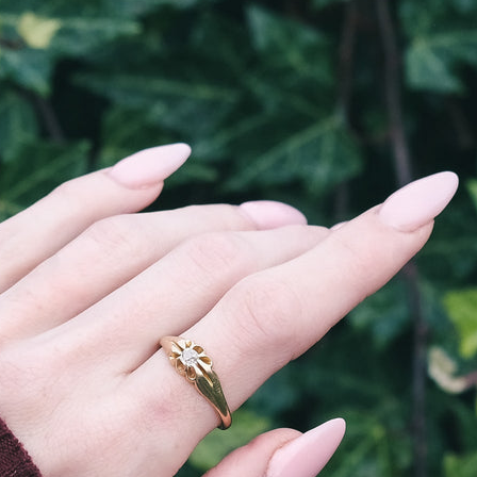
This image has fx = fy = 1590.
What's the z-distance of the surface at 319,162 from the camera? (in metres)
0.367 m
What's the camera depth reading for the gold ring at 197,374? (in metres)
0.295 m
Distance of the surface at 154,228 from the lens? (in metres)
0.321 m
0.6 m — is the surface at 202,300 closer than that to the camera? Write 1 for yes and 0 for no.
1
